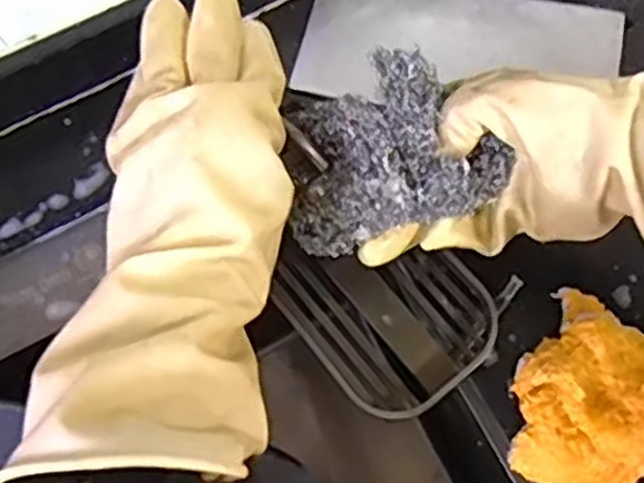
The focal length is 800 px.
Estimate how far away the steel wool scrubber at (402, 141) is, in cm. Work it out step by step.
Edges: (292, 174), (510, 174)
True span ~ 10.8 cm
Span in the image = 510 - 292 = 218 px
Depth = focal length * true span / span in the image = 800 * 10.8 / 218 = 39.6 cm
